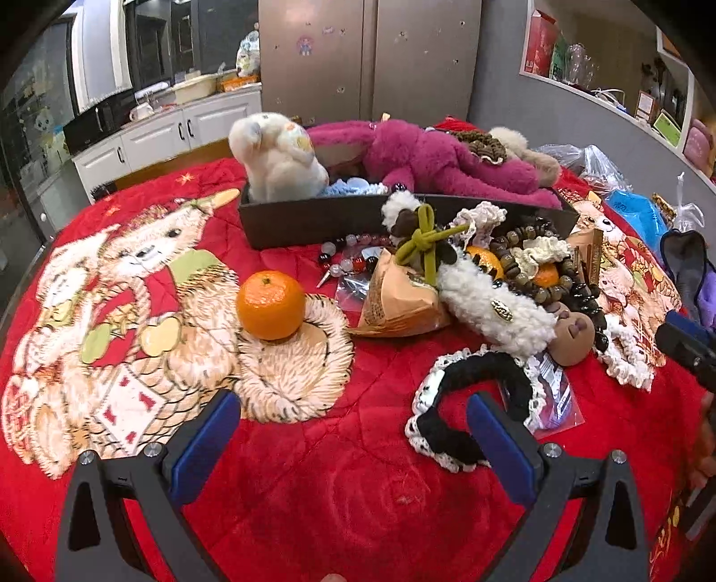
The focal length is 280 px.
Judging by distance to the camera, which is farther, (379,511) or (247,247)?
(247,247)

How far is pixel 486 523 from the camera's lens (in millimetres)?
87

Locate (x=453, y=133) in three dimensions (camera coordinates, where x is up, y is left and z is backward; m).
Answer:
(0.197, -0.114, -0.247)

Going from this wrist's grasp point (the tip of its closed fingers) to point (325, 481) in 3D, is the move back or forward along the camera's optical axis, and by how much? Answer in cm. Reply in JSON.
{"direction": "back", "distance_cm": 2.7}

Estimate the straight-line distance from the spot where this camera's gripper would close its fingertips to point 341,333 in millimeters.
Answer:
32

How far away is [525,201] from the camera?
0.20m

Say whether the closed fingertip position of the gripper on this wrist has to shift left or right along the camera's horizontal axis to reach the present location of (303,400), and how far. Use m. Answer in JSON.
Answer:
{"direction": "left", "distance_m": 0.024}

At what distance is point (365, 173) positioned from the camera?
23.0 cm

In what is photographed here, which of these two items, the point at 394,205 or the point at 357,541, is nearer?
the point at 357,541

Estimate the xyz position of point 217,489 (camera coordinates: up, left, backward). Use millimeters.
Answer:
(-84, 62, -96)

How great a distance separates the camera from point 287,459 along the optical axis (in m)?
0.11

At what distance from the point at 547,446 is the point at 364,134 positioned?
0.25m

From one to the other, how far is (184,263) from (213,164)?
0.712 feet

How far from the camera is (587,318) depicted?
0.12 meters

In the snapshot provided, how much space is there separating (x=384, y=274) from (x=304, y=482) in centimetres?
10.7

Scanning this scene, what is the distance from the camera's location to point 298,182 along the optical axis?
171 mm

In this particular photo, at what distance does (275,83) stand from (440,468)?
118.9 centimetres

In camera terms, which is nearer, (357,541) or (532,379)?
(357,541)

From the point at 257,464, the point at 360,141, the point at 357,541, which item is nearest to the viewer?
the point at 357,541

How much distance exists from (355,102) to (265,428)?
1.18 m

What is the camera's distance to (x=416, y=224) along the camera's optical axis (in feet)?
0.45

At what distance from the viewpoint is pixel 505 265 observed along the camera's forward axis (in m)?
0.15

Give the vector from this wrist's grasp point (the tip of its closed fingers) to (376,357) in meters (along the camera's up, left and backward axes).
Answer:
(0.009, -0.013, -0.015)

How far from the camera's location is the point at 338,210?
0.18m

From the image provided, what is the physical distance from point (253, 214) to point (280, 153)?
46 millimetres

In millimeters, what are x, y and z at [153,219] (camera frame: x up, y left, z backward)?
(98, 216, -231)

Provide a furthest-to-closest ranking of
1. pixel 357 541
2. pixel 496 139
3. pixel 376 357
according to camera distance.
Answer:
pixel 496 139 > pixel 376 357 > pixel 357 541
